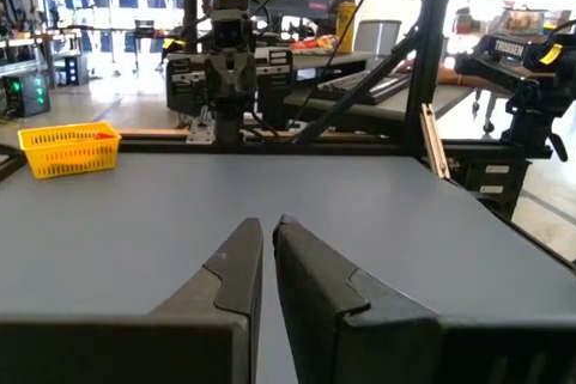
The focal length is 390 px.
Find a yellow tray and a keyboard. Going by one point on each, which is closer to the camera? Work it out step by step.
Yellow tray: pixel (68, 150), depth ≈ 61.0 cm
Keyboard: pixel (329, 91), depth ≈ 90.6 cm
Comparison: 61.0 < 90.6
Closer to the camera: yellow tray
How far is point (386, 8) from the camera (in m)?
4.571
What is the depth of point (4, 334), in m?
0.035
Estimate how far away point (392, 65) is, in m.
0.698
